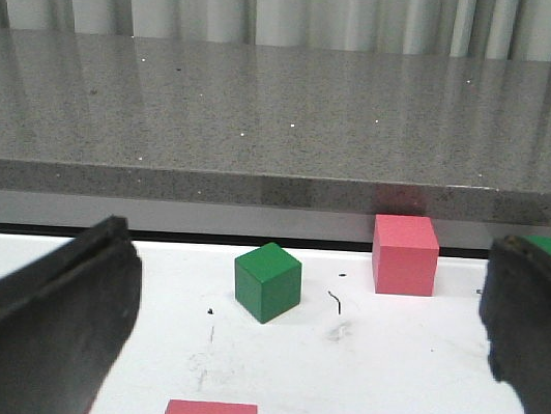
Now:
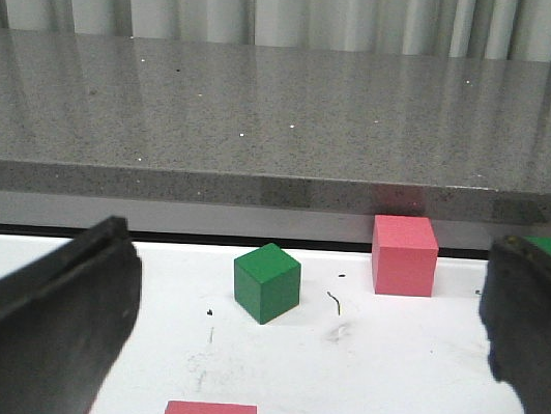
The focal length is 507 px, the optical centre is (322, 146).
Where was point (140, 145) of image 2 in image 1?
[140, 145]
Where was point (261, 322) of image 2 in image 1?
[262, 321]
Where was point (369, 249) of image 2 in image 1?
[369, 248]
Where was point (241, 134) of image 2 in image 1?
[242, 133]
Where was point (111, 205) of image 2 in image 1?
[111, 205]
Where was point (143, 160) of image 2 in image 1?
[144, 159]
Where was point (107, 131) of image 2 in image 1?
[107, 130]
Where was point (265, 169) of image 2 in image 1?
[266, 168]
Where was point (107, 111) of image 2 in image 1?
[107, 110]
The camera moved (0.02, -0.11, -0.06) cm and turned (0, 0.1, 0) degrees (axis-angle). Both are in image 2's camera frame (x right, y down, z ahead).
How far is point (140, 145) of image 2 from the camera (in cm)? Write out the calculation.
In image 1: (140, 145)
Lens distortion: small
Without the rotation = (140, 145) rotated by (0, -0.1, 0) degrees = (139, 145)
Shift in x = 139 − 140 = -1 px, too small to triangulate
Depth by eye ≈ 61.8 cm
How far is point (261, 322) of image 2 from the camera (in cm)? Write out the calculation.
In image 1: (262, 321)
Lens distortion: small
Without the rotation = (262, 321) rotated by (0, -0.1, 0) degrees = (261, 321)
Shift in y = 321 − 322 = -1 px, too small to triangulate
Depth by eye ≈ 48.4 cm
